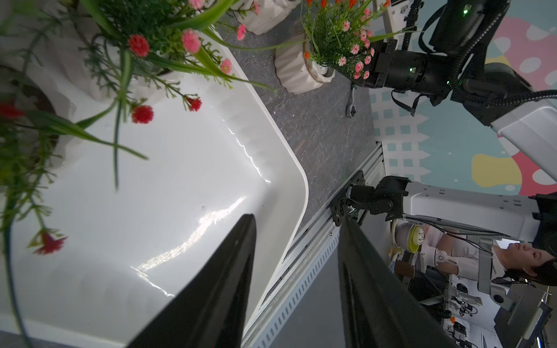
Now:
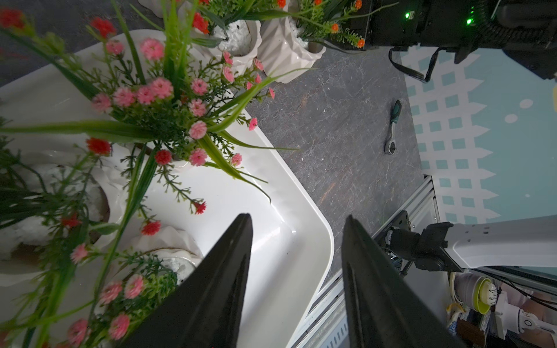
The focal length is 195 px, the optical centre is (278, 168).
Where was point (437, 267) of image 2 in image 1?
[383, 209]
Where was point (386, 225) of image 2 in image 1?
[347, 182]
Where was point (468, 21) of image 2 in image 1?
moved
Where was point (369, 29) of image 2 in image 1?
moved
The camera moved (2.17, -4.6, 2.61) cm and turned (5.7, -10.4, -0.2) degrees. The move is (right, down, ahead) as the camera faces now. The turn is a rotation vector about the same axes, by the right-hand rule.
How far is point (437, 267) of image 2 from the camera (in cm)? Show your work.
Same point in image 1: (383, 209)
Lens distortion: small, but non-square pixels can throw off triangulation
Estimated depth ≈ 39.3 cm
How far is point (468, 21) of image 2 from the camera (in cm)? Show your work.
Same point in image 1: it moved, so can't triangulate
Estimated depth ≈ 20.1 cm
